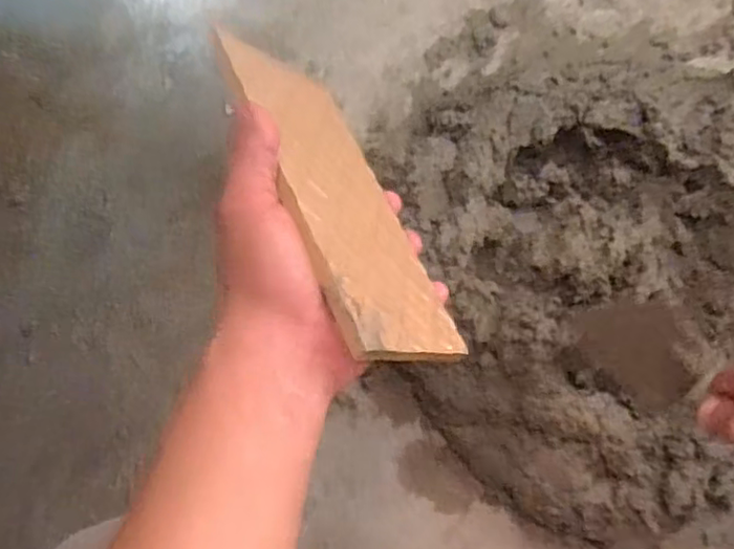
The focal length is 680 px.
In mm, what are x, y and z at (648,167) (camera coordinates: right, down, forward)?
(277, -106, 672)

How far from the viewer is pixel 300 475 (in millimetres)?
280

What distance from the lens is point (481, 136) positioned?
2.116ft

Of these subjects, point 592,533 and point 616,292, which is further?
point 616,292

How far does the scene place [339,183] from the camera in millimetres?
369

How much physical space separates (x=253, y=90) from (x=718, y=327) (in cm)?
50.3

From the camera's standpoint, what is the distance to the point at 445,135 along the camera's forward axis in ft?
2.15

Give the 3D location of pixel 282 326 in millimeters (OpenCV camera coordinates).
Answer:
(-36, 22, 293)

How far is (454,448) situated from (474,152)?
0.27 meters

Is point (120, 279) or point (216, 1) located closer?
point (120, 279)

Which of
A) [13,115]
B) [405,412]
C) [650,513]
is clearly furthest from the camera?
[13,115]

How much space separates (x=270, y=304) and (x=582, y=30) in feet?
2.02

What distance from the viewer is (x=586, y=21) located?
0.76 metres

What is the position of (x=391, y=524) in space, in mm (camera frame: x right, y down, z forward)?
(22, 225, 614)

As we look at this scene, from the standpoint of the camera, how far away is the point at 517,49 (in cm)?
74.5

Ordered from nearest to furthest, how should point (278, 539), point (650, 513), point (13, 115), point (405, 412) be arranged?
point (278, 539) < point (650, 513) < point (405, 412) < point (13, 115)

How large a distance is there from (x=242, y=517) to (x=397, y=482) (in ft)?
1.27

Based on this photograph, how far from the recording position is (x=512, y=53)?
74.4 cm

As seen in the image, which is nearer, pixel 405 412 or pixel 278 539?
pixel 278 539

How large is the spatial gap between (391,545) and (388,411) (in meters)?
0.12

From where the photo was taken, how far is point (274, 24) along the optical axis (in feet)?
2.46

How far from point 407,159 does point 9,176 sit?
1.326ft

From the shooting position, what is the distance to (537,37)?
29.62 inches
